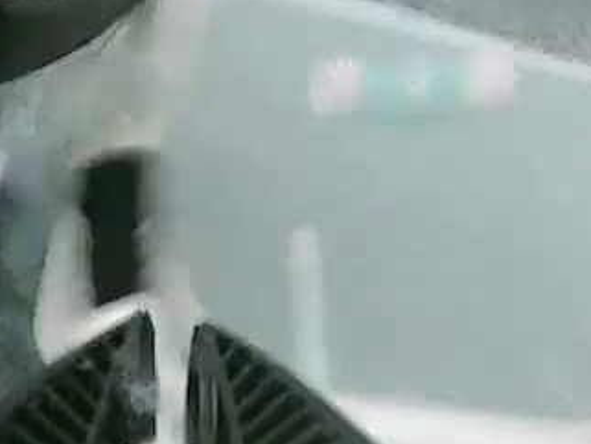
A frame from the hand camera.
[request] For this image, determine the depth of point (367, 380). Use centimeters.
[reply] 26.9 cm
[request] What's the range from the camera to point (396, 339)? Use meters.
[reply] 0.274 m
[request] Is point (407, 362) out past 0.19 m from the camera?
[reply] yes
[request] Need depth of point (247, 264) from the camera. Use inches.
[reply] 10.5 in
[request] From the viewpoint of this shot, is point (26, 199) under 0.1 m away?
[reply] no
